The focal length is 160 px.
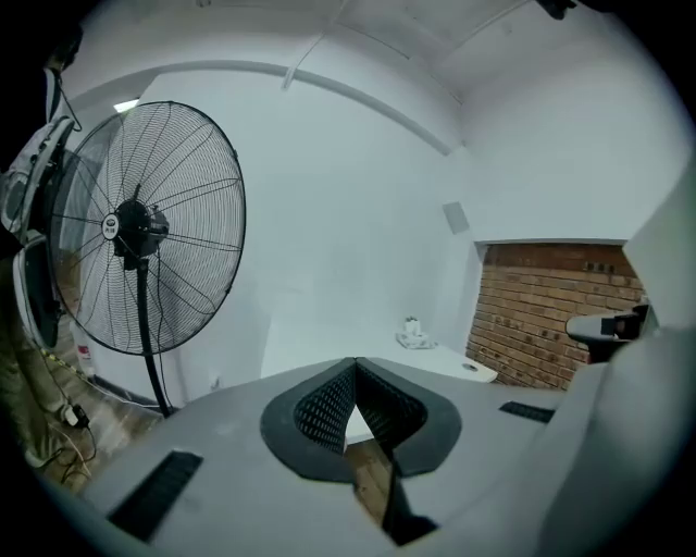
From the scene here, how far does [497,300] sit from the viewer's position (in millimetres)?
861

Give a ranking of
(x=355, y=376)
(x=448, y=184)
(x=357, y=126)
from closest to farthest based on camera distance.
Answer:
(x=355, y=376)
(x=357, y=126)
(x=448, y=184)

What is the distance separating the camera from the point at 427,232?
978 mm

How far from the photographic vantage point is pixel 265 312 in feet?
2.19

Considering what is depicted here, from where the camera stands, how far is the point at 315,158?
2.238 ft

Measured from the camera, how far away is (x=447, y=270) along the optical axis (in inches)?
41.86

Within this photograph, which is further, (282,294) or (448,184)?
(448,184)

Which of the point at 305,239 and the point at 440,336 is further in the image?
the point at 440,336

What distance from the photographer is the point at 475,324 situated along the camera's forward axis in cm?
96.9

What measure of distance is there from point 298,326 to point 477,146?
175.6 cm

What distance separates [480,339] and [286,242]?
1.32 meters

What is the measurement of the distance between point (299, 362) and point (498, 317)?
118.1 cm

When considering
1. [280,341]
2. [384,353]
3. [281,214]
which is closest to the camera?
[280,341]

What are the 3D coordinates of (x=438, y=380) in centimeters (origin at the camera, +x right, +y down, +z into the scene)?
(4.7, 5.3, 7.2)

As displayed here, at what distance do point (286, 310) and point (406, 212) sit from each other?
2.751 feet

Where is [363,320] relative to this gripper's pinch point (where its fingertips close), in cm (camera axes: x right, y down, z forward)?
(7.0, 17.1, 74.7)

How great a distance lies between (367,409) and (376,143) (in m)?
1.13

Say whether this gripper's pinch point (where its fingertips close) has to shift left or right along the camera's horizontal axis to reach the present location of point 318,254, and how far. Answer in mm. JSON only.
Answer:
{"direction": "left", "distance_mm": 149}

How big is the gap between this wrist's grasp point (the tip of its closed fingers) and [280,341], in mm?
469

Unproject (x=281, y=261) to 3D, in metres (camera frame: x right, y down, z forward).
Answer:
(-0.294, -0.072, 0.678)

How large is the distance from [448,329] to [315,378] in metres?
1.16

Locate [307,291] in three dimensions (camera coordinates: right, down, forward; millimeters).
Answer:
(-190, 58, 732)

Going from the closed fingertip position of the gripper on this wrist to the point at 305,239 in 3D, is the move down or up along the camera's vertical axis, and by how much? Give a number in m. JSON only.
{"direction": "up", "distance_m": 0.225}

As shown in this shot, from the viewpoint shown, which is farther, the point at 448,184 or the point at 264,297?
the point at 448,184

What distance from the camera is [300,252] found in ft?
2.32

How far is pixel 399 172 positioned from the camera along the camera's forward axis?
863mm

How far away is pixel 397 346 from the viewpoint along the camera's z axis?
64.1 centimetres
